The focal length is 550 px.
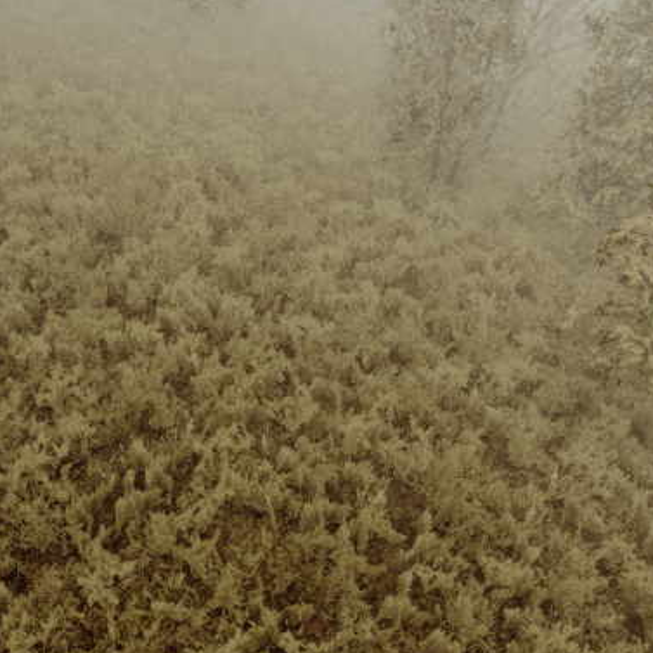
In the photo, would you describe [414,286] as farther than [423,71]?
No

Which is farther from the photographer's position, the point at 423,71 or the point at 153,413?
the point at 423,71

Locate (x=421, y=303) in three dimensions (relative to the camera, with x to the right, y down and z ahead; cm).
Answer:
(129, -34, 743)

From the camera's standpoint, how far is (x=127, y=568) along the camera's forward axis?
4.58 meters

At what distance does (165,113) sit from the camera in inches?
404

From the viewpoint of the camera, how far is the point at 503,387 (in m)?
6.42

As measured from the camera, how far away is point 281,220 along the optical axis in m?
8.58

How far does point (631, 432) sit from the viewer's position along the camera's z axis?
22.0 feet

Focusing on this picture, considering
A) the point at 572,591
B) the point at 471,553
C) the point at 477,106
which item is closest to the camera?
the point at 572,591

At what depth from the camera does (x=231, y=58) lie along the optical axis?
43.5 feet

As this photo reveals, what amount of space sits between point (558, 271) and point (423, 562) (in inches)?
211

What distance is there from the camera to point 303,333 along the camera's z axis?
648cm

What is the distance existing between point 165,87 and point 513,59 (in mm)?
7026

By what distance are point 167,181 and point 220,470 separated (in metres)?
5.45

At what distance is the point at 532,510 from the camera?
17.2ft

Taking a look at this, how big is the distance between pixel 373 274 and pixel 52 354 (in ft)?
13.8

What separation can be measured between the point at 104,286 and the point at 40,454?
8.91 feet

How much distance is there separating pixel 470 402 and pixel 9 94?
9274 millimetres

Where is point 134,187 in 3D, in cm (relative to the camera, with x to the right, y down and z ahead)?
(-288, -211, 818)

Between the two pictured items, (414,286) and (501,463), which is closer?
(501,463)

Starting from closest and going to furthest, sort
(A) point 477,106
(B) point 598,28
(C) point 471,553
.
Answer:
(C) point 471,553, (B) point 598,28, (A) point 477,106

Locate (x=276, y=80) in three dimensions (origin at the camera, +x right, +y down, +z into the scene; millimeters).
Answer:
(-1208, -5950, 12667)

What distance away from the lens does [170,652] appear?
453 centimetres
